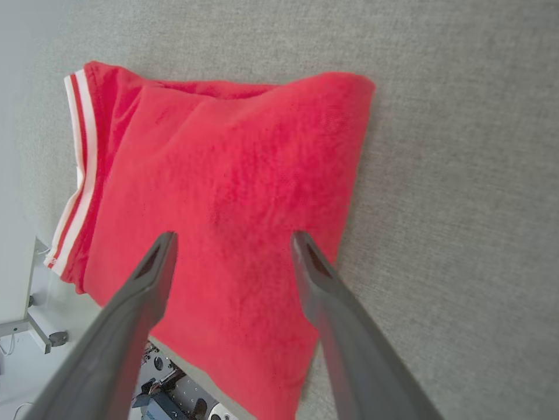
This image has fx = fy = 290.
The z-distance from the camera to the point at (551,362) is 0.10 m.
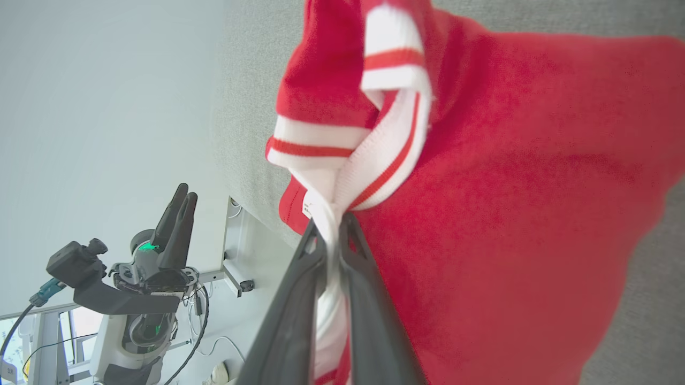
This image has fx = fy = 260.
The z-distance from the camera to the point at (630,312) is 0.11 m.
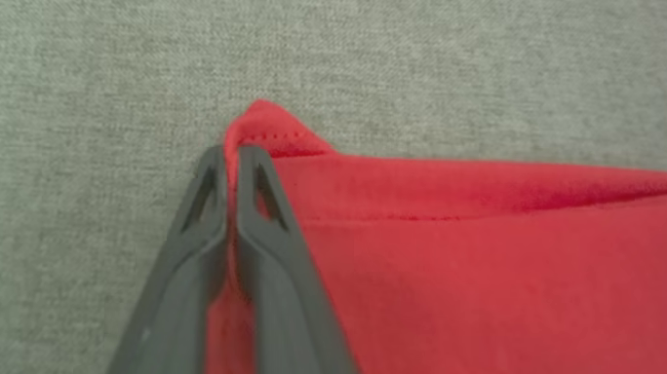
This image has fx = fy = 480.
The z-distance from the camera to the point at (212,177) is 0.09 m.
